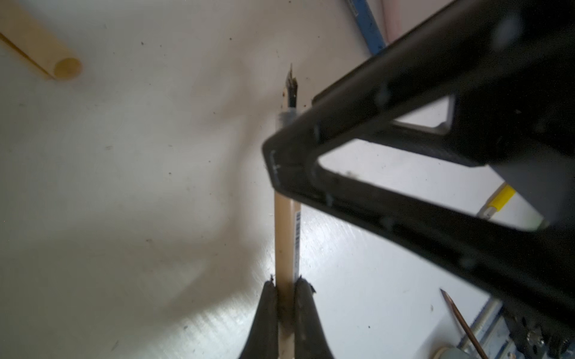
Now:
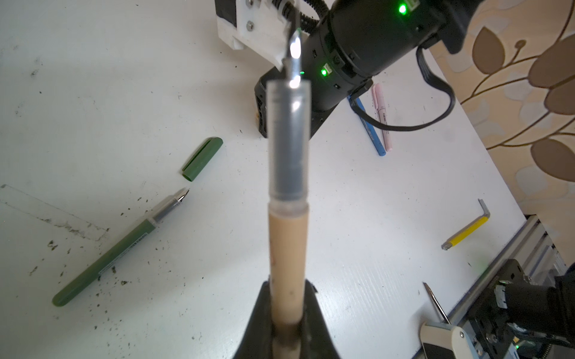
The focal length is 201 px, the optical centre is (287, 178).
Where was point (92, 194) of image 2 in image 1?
out of view
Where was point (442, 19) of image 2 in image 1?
moved
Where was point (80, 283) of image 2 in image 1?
out of view
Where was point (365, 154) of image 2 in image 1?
[339, 57]
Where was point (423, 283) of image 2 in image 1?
[440, 290]
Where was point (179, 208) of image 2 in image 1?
out of view
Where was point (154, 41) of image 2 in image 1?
out of view
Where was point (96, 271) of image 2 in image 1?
out of view
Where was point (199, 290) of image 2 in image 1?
out of view
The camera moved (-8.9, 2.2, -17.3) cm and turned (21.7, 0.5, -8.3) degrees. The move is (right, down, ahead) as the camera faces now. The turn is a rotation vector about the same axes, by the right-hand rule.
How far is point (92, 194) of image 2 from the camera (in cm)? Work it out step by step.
In image 1: out of view, so can't triangulate
Depth ≈ 18.7 cm
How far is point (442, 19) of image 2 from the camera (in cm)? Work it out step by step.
In image 1: it moved, so can't triangulate
Depth ≈ 11.1 cm
